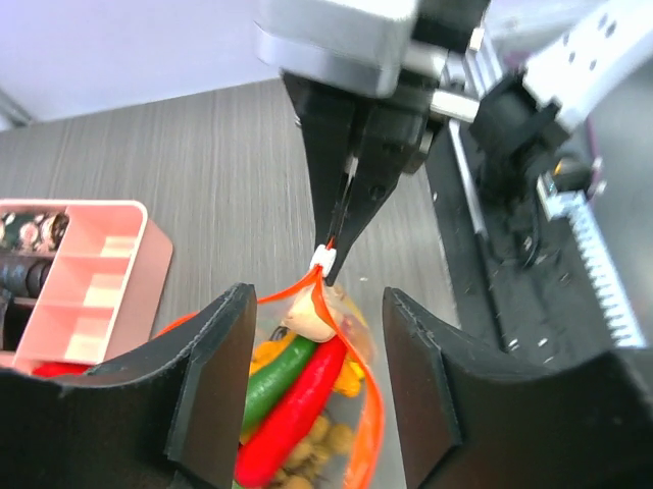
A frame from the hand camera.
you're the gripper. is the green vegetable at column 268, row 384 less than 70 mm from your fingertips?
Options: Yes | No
No
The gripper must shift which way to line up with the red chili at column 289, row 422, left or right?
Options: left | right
left
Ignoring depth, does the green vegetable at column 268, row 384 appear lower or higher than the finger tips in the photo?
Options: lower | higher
lower
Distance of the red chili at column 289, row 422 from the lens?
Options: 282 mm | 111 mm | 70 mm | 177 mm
282 mm
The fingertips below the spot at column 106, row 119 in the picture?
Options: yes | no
yes
